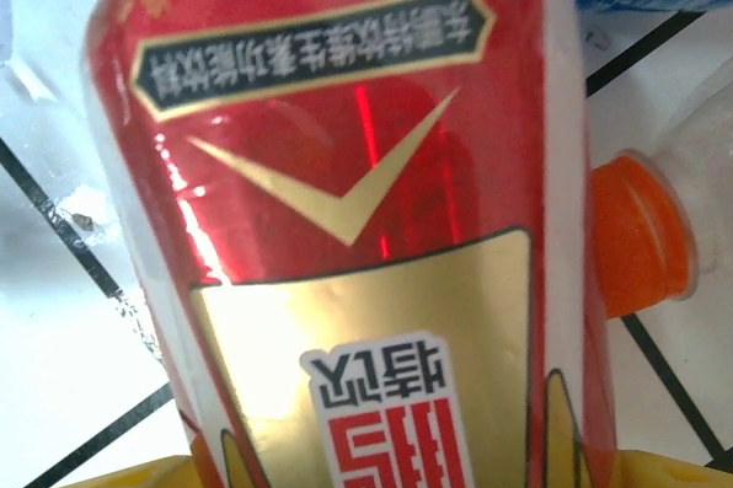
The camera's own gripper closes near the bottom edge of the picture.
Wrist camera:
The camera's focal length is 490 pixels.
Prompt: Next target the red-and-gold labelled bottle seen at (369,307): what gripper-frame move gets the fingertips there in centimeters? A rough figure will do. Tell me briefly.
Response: Move the gripper 0cm to the left, 5cm up and 2cm back.

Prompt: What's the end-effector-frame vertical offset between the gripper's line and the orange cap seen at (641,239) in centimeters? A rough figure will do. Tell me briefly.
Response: Moving 4cm up aligns it.

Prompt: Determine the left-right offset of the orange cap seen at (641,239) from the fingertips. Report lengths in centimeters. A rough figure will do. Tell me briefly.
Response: I'd say 4cm to the right.

